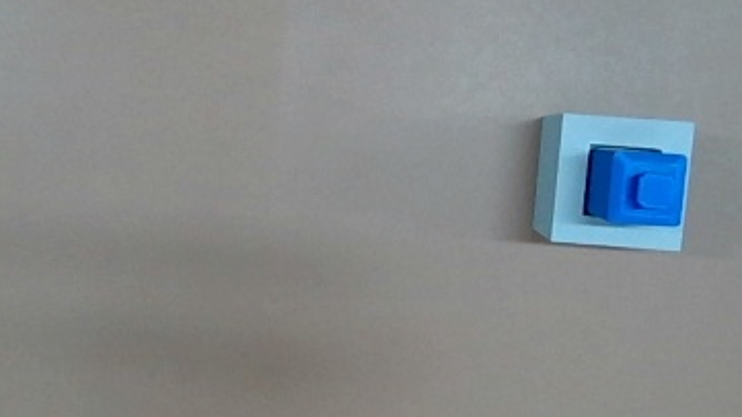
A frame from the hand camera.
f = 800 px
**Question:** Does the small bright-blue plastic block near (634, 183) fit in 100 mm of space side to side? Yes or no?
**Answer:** Yes

